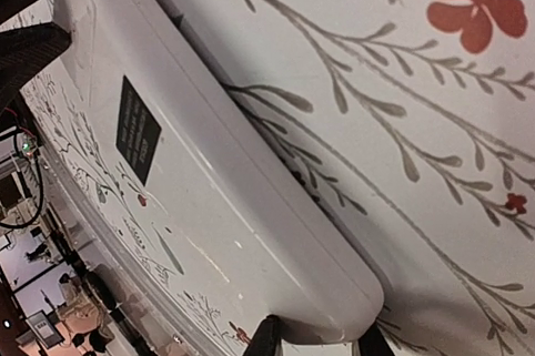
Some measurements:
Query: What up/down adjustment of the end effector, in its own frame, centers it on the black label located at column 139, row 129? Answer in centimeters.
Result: 5.2 cm up.
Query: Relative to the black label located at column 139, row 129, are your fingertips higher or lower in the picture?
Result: Lower.
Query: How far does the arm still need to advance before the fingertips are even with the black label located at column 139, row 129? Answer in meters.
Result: Roughly 0.019 m.
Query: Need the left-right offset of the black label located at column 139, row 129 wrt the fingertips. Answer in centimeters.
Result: 4.5 cm left.
